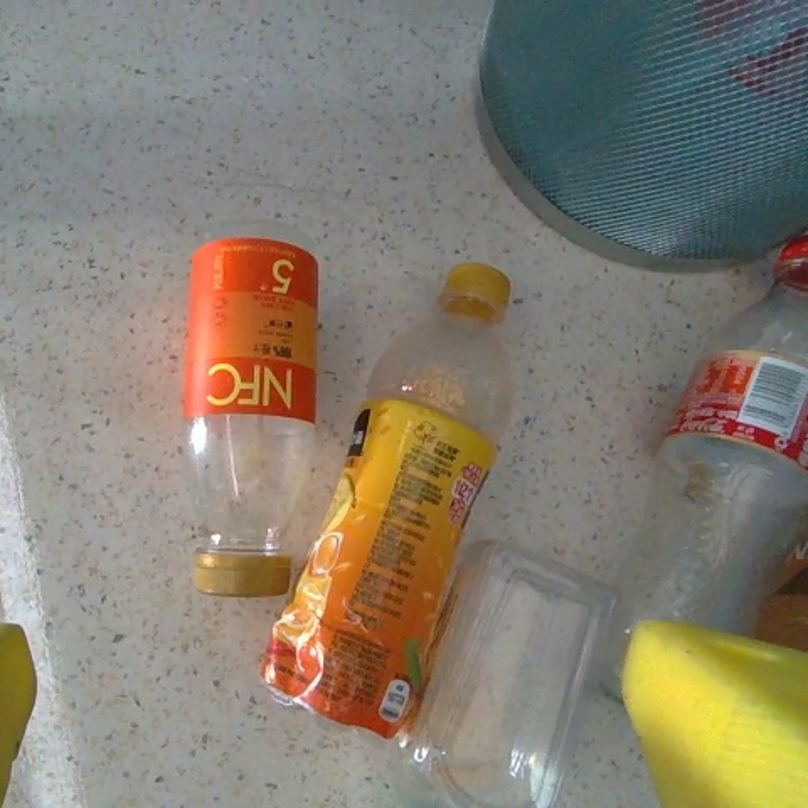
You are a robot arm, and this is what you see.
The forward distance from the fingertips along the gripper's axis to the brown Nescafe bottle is 5.2 inches.
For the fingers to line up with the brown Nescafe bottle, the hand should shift 7.7 inches right.
